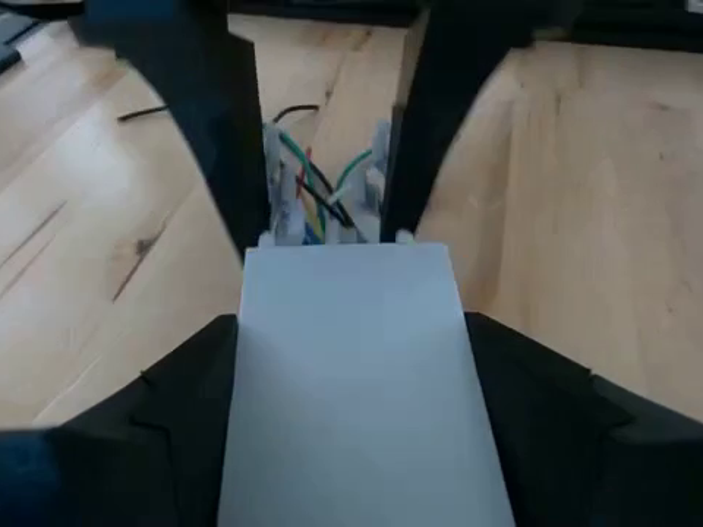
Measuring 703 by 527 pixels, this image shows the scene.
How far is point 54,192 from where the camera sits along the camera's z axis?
229mm

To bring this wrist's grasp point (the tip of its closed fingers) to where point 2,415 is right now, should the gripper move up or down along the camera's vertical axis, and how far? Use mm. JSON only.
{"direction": "down", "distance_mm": 32}

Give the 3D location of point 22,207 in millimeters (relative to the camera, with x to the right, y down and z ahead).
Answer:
(-164, -28, 221)

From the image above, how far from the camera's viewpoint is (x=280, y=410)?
0.089 meters

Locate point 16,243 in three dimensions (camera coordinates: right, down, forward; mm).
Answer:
(-154, -9, 204)

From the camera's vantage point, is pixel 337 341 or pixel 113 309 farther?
pixel 113 309

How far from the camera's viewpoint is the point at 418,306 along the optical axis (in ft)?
0.345

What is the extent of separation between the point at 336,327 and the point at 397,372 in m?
0.016

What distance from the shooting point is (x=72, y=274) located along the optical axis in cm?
19.1

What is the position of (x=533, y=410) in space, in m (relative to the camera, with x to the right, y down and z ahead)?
(0.030, 0.025, 0.082)

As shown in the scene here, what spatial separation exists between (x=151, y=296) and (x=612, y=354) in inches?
6.71

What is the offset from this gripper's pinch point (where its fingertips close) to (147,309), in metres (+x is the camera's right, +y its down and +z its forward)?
(-0.080, 0.000, 0.069)

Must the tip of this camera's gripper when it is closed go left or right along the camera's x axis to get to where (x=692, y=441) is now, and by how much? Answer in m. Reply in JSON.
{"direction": "right", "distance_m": 0.037}

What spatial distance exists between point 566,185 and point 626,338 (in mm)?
87

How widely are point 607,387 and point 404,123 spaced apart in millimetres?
72

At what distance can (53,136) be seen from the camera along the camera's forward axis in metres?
0.265

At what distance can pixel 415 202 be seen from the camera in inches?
5.05

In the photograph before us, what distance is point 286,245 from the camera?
0.129m

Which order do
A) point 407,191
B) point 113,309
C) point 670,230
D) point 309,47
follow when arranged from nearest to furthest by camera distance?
point 407,191 < point 113,309 < point 670,230 < point 309,47

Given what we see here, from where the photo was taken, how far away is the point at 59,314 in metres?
0.176

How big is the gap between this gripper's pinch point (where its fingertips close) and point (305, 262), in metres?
0.022

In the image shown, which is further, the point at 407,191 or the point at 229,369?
the point at 407,191

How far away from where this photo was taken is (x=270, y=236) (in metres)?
0.127

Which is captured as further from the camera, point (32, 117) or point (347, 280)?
point (32, 117)

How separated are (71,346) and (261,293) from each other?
0.346 ft

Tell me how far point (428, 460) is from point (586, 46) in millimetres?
339

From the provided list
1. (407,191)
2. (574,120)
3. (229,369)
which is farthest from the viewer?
(574,120)
